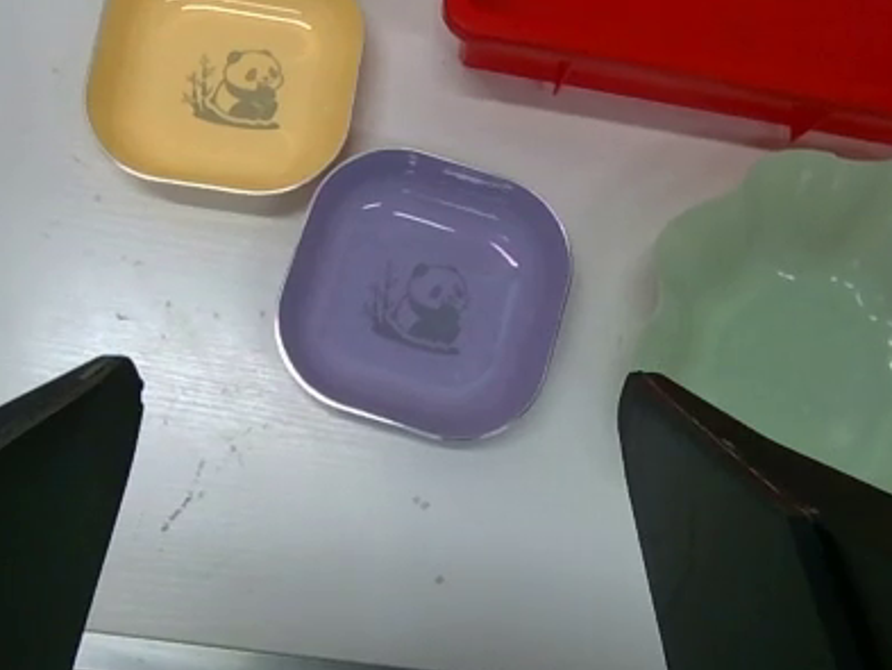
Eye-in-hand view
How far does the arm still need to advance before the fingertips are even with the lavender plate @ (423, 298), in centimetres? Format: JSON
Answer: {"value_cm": 22.8}
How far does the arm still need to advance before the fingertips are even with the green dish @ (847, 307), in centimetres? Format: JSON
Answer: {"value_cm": 23.7}
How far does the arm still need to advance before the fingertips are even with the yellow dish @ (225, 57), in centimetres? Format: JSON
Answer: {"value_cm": 34.5}
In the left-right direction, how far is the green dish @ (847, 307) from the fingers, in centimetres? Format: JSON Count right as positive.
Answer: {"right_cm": 25.8}
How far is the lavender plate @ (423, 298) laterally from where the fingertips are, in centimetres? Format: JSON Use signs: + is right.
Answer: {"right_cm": 1.1}
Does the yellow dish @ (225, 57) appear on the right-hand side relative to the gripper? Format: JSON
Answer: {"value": false}
